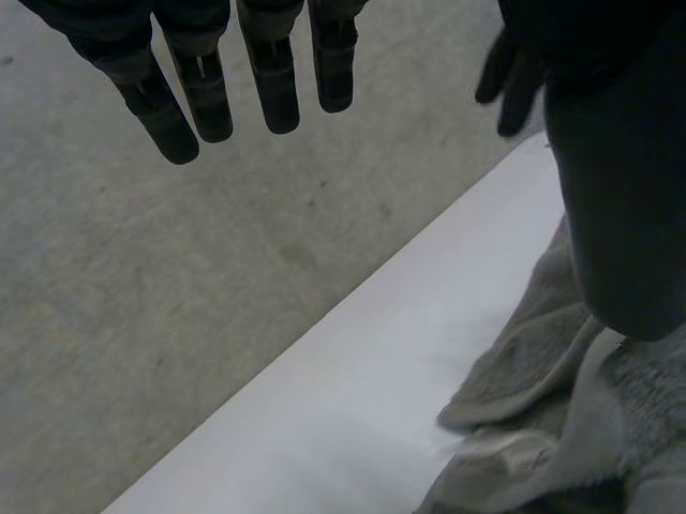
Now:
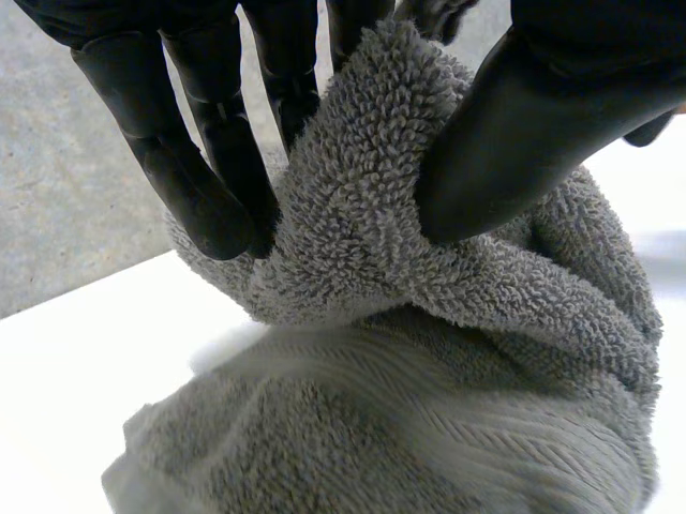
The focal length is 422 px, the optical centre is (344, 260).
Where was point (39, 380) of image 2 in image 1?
[269, 497]
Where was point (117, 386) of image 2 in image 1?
[360, 487]
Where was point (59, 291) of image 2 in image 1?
[221, 400]
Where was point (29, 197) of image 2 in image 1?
[178, 320]
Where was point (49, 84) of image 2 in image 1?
[172, 214]
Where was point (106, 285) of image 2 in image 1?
[264, 383]
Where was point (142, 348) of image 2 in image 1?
[356, 441]
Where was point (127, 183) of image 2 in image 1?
[252, 282]
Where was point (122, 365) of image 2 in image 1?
[349, 463]
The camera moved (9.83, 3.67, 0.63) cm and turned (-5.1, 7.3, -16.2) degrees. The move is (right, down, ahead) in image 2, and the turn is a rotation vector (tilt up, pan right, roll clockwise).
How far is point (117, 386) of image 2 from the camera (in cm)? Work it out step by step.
Same point in image 1: (360, 487)
Lens distortion: small
Without the rotation = (360, 487) rotated by (5.1, -7.3, 16.2) degrees = (250, 432)
Disparity in x = 250 - 117 = 133 px
Pixels from centre = 250 - 344 = -94 px
Depth = (focal length × move right - pixels from centre × move ahead) / disparity = (422 × 9.83 - (-94) × 0.63) / 133 = (4148.26 - (-59.22)) / 133 = 4207.48 / 133 = 31.6 cm
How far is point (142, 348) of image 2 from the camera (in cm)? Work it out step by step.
Same point in image 1: (356, 441)
Lens distortion: small
Without the rotation = (356, 441) rotated by (5.1, -7.3, 16.2) degrees = (258, 389)
Disparity in x = 258 - 142 = 116 px
Pixels from centre = 258 - 344 = -86 px
Depth = (focal length × move right - pixels from centre × move ahead) / disparity = (422 × 9.83 - (-86) × 0.63) / 116 = (4148.26 - (-54.18)) / 116 = 4202.44 / 116 = 36.2 cm
